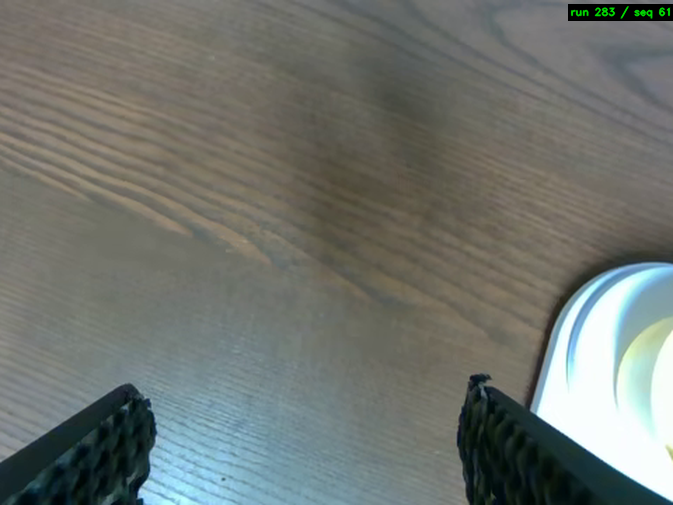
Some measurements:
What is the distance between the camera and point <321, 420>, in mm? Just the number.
303
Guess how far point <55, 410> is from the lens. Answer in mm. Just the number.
284
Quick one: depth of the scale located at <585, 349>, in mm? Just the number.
297
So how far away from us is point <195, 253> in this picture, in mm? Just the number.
312
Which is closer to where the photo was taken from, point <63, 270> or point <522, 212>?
point <63, 270>
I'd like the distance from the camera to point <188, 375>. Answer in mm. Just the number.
297
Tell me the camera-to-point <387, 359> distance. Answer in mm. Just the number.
315
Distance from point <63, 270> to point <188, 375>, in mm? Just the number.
112
